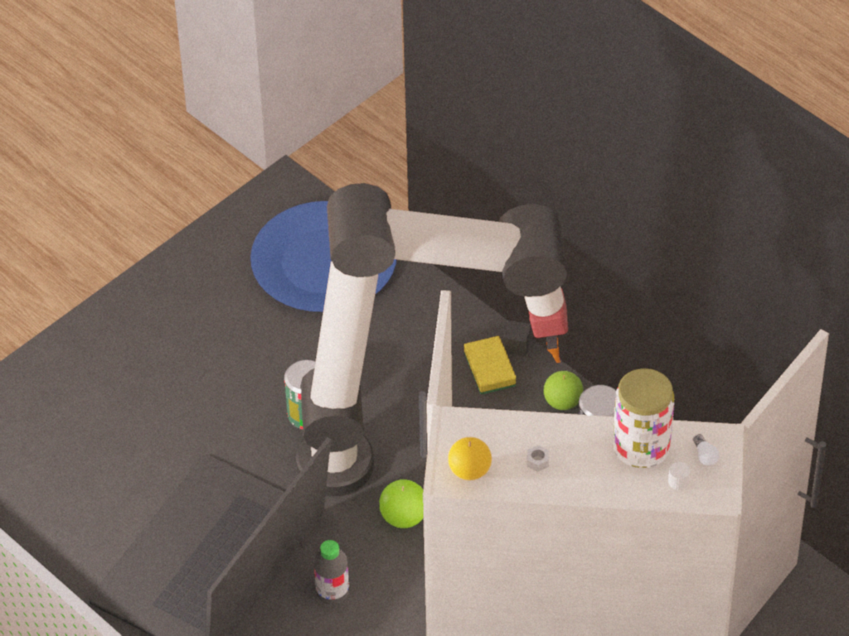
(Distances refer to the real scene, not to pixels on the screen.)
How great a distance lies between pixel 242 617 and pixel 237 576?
6.50 inches

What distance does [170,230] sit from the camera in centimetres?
647.5

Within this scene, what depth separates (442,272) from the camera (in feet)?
18.209

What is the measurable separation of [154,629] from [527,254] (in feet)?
2.943

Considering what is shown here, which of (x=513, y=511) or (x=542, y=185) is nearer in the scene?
(x=513, y=511)

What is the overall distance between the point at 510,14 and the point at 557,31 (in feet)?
0.402

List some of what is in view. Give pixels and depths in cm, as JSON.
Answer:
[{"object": "sponge", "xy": [490, 365], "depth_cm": 537.8}, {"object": "jar", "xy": [643, 418], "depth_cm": 440.2}]

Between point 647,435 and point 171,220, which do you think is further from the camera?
point 171,220

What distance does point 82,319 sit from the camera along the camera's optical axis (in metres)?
5.492

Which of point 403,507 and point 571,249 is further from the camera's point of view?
point 571,249

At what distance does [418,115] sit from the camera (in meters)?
5.969

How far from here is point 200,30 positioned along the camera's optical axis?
21.072 ft

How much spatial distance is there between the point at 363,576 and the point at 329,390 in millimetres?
327

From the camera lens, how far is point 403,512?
5135 mm

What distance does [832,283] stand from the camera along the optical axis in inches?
206.79

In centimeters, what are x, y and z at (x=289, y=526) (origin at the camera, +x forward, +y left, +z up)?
(505.5, 22.3, -34.5)

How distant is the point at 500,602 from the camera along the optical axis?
4.663m

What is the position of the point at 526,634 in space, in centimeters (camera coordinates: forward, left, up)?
(472.4, -15.7, -49.0)
